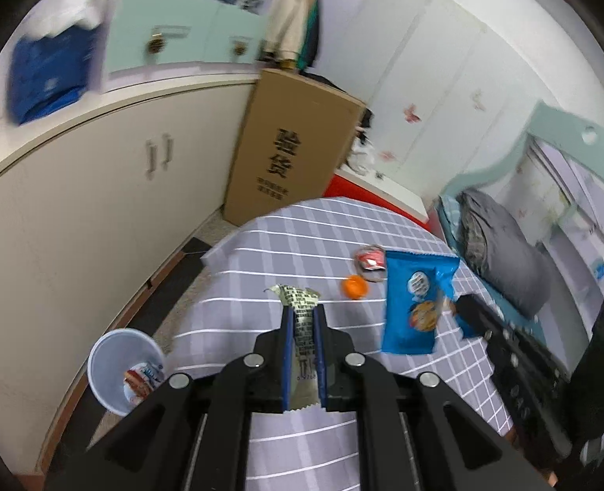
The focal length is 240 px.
How far apart, point to point, are the surface at (424, 148) and the surface at (153, 240)?
[a] 164 cm
[b] 82 cm
[c] 650 cm
[d] 326 cm
a
What's the z-distance of the surface at (424, 148) from the camera?
[a] 196 cm
[b] 140 cm
b
I'd like to know the distance between the surface at (437, 76) and the surface at (292, 59).
[a] 94 cm
[b] 65 cm
a
So which is further, the surface at (261, 175) or the surface at (153, 240)?
[a] the surface at (153, 240)
[b] the surface at (261, 175)
b
